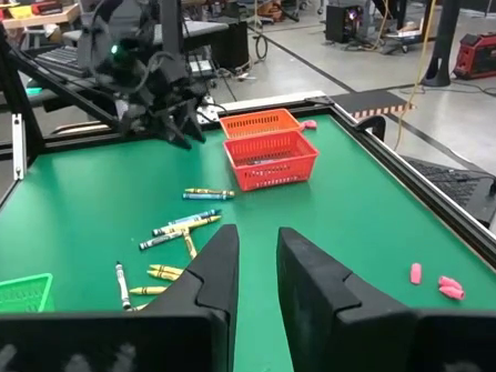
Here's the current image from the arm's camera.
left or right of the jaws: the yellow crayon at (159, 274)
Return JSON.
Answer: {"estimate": "left"}
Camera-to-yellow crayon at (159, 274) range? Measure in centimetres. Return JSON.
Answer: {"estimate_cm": 48.0}
